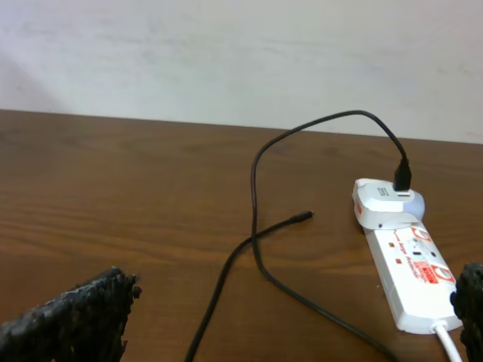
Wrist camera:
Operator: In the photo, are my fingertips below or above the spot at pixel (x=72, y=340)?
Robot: Above.
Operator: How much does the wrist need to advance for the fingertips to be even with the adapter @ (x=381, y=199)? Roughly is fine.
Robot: 235mm.
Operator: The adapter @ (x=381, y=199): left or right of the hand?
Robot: Right.
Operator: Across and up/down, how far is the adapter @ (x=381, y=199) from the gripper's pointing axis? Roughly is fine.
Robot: 100mm right, 92mm down.
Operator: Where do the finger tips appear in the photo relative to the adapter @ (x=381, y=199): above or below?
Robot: Below.
